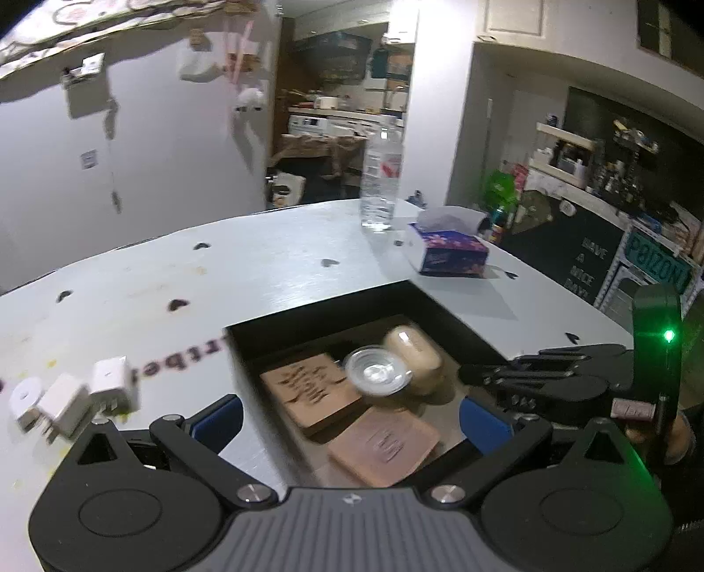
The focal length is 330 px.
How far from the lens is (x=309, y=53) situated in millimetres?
2449

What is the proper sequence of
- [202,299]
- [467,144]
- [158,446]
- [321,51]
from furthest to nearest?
[321,51] → [467,144] → [202,299] → [158,446]

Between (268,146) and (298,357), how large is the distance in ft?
3.560

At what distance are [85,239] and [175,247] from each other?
2.325ft

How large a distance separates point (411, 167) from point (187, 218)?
1.418 meters

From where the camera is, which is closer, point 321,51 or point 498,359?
point 498,359

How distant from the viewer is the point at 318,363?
296mm

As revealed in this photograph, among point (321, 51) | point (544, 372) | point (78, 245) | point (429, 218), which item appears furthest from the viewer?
point (321, 51)

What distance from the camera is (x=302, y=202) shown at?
1.187 metres

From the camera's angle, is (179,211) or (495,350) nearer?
(495,350)

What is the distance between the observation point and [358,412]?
0.277m

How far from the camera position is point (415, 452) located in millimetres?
236

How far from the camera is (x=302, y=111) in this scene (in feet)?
8.319

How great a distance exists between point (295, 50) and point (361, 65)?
720 mm

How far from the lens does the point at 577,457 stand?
63mm

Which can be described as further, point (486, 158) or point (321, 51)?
point (321, 51)

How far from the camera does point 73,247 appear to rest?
0.804 metres

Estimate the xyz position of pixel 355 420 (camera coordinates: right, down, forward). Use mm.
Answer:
(4, 85, 273)

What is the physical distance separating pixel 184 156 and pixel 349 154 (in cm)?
63.8

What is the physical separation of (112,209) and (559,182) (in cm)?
188.8

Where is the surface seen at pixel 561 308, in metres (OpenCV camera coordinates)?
(0.352, -0.021, 0.471)

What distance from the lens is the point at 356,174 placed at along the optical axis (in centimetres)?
126.9

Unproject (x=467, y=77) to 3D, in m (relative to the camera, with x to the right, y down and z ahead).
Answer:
(0.622, -1.299, 1.313)
